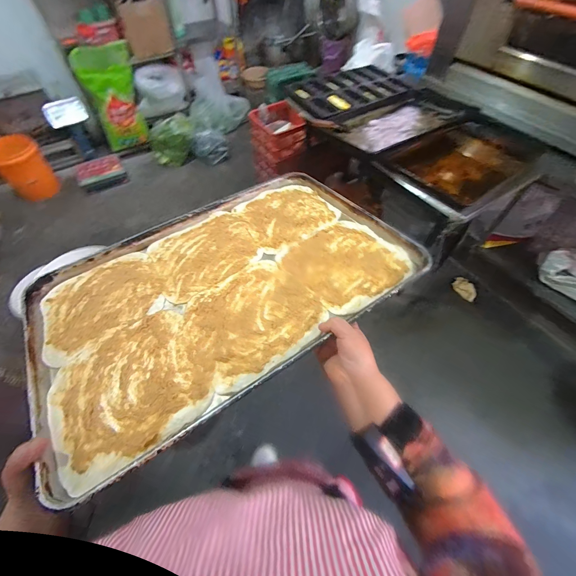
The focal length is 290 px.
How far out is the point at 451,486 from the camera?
0.304m

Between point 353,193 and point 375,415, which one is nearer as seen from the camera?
point 375,415

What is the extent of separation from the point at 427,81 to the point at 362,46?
0.582m

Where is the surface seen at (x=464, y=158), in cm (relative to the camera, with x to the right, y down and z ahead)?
(71.9, -52.7, 116.8)

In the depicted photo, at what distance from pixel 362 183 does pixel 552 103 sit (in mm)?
1098

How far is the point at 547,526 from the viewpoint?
4.753ft

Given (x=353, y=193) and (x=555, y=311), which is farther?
(x=353, y=193)

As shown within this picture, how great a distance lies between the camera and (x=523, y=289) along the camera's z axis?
1.716 m

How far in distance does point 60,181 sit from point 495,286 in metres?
3.206

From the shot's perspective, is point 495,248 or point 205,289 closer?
point 205,289

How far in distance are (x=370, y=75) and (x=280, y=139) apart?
605 mm

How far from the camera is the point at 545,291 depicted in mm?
1499

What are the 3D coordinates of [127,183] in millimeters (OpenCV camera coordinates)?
(-1253, -812, 2231)

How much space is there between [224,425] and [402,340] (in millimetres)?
1156

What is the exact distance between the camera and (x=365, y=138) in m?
1.266

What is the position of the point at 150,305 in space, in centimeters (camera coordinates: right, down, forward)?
(-22.8, 3.0, 47.4)

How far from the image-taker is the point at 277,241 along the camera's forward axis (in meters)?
0.564

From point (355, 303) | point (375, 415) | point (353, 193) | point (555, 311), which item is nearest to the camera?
point (375, 415)

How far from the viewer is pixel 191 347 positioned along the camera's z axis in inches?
16.43

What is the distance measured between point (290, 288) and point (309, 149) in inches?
65.27

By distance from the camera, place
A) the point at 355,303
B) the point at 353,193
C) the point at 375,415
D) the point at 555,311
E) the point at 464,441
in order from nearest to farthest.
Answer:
the point at 375,415 → the point at 355,303 → the point at 555,311 → the point at 464,441 → the point at 353,193

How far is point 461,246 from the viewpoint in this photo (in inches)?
64.67

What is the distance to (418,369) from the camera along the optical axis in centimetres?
182.1
